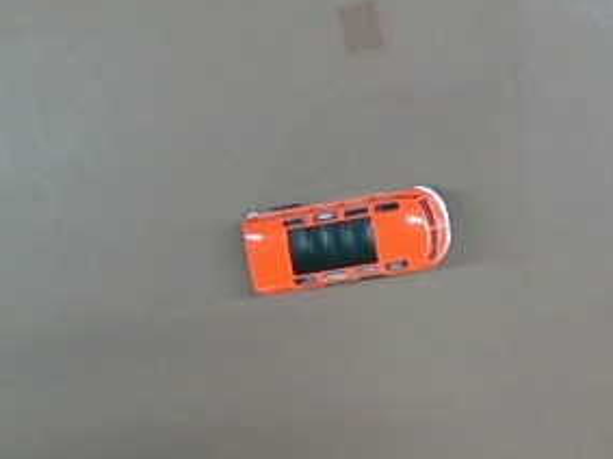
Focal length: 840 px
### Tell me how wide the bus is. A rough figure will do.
47 millimetres

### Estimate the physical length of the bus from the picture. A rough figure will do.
122 millimetres

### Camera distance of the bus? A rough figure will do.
489 millimetres

